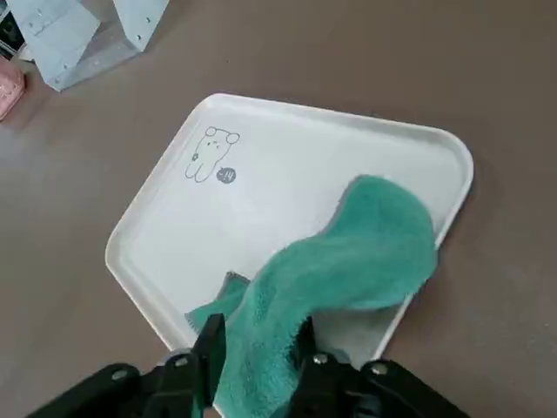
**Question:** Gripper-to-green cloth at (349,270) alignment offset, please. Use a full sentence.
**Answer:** The gripper is lined up with the green cloth at (349,270) once it moves 42 millimetres right and 26 millimetres up.

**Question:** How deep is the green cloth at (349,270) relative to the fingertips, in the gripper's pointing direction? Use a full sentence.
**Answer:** Moving straight along its axis, the tool tip reaches the level of the green cloth at (349,270) after 7 millimetres.

